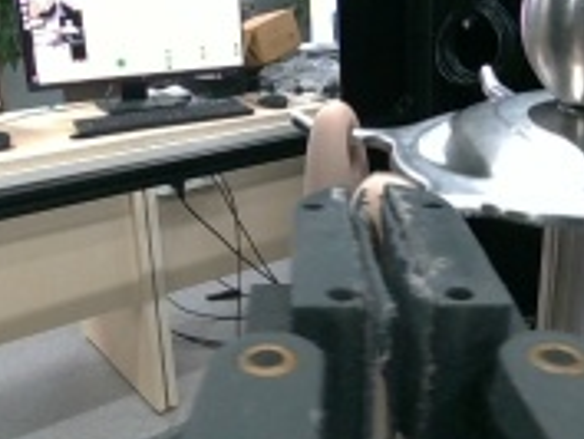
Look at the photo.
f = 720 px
In terms of distance to the camera, which is greater: pixel (80, 70) or pixel (351, 21)?
=> pixel (80, 70)
Not the pixel distance, the real one: how far is pixel (133, 183) from pixel (460, 94)? I need it in metres. Digits only.
=> 0.66
Tell me the distance from the viewpoint to pixel (460, 94). I need it in metres. Digits only.
=> 1.39
Relative to the camera, is pixel (140, 278) nearer than pixel (133, 183)? (yes/no)
=> no
camera to pixel (127, 41) distance pls
I need it in metres. Digits only.
=> 1.85
How far is it from pixel (140, 278) over to pixel (351, 21)? I need it in metres. Digits only.
=> 0.79
depth of pixel (440, 100)
I need it in metres. Digits only.
=> 1.40
